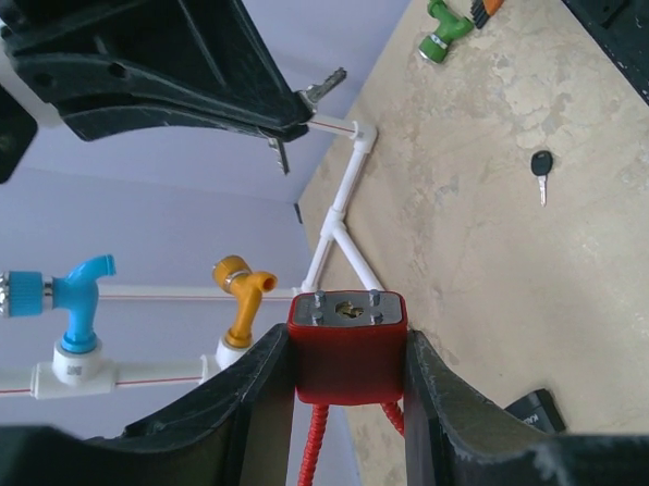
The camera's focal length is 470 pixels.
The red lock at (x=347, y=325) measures 0.03m across.
